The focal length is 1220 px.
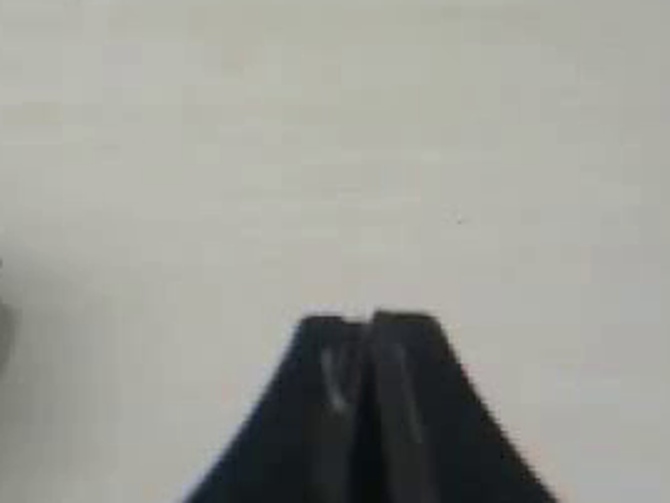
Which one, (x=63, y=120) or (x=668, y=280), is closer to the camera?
(x=668, y=280)

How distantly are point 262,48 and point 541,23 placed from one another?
0.115 meters

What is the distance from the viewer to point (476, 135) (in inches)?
17.29

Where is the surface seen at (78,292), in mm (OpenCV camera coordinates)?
(-77, 12, 381)

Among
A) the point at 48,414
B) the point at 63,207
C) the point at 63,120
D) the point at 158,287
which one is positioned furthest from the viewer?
the point at 63,120

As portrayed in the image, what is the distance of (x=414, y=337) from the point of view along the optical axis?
0.112m

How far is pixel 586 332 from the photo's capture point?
14.50 inches

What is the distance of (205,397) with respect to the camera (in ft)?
1.151

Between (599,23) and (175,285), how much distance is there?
0.218 m

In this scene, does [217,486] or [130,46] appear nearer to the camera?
[217,486]

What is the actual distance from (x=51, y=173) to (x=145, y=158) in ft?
0.105

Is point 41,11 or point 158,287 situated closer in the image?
point 158,287

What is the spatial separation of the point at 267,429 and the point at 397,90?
373 mm

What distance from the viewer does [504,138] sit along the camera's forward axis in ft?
1.436

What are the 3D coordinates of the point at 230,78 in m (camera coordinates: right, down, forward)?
(-0.040, -0.066, 0.465)

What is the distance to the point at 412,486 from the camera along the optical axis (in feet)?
0.288

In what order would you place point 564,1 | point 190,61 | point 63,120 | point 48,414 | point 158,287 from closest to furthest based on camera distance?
point 48,414 < point 158,287 < point 63,120 < point 190,61 < point 564,1

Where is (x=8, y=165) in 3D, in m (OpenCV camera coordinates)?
(-0.112, -0.030, 0.425)

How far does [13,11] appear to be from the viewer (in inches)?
19.68

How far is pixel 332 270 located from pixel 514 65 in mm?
134

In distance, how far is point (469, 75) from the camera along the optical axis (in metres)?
0.467

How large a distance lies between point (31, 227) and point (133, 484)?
0.355 feet

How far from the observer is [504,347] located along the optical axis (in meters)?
0.364
